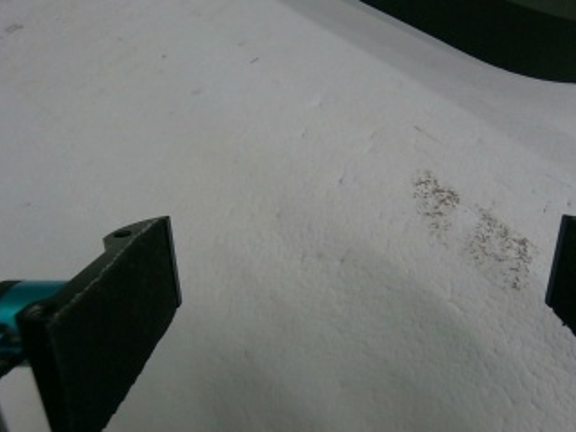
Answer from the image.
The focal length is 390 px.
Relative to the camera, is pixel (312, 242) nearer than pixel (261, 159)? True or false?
true
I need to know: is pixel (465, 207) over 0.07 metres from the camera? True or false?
true
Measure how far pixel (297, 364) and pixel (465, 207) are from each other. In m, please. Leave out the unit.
0.082
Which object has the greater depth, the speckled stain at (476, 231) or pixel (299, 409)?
speckled stain at (476, 231)
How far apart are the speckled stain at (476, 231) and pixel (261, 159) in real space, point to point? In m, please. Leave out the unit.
0.085
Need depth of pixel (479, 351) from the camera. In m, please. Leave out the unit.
0.113
